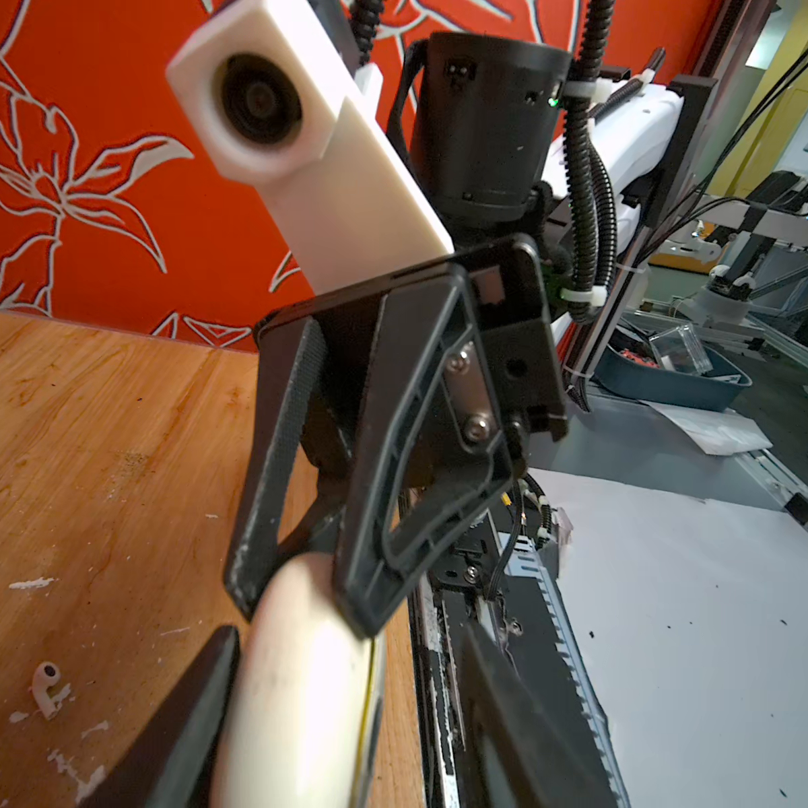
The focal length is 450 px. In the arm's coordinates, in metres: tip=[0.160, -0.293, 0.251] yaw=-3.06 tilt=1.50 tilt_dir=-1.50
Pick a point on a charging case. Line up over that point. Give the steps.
Charging case: at (297, 685)
Spot straight below the gripper: (344, 647)
Gap right in the image ~ -0.009 m
Gap up in the image ~ -0.012 m
Image right, in the arm's axes = (cos(yaw), sin(yaw)) = (cos(-3.06), sin(-3.06)) = (-0.997, -0.082)
Image up, in the arm's axes = (-sin(yaw), cos(yaw)) = (0.082, -0.997)
Move = gap right * image right + gap up * image up = -0.009 * (-0.997, -0.082) + (-0.012) * (0.082, -0.997) = (0.008, 0.013) m
Goal = tip + move = (0.160, -0.293) + (0.008, 0.013) = (0.168, -0.280) m
Distance to move = sqrt(0.008**2 + 0.013**2) = 0.015 m
Lined up before moving (within 0.02 m)? 0.015 < 0.02, so yes
